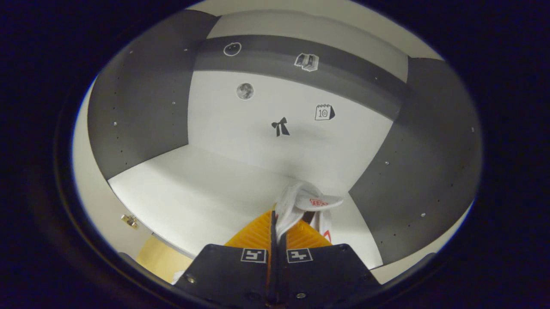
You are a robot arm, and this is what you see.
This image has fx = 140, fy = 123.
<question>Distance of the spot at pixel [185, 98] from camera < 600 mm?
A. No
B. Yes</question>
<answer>B</answer>
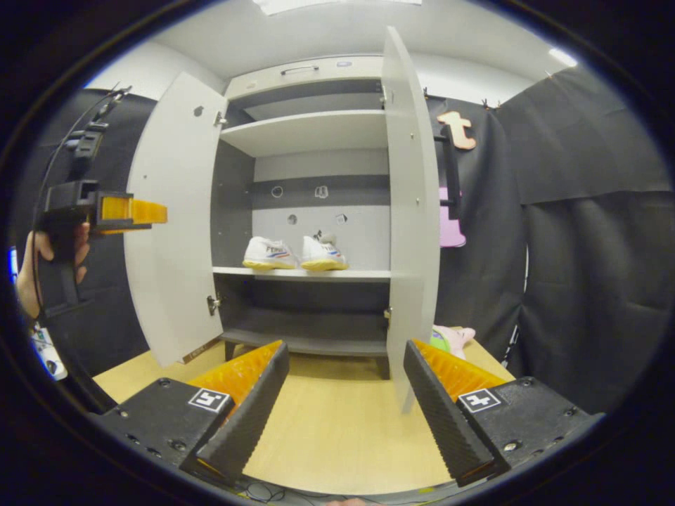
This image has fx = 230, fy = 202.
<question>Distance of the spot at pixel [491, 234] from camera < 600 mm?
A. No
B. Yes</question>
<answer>A</answer>
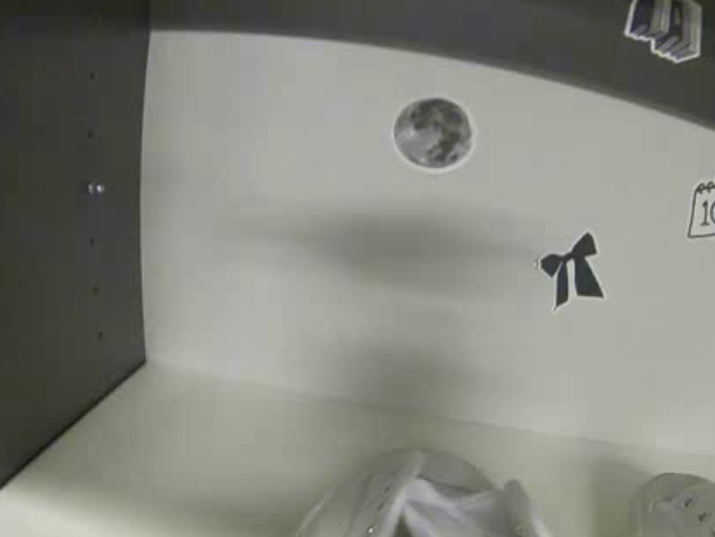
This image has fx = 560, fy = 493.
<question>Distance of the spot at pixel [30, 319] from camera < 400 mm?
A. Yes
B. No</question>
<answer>A</answer>
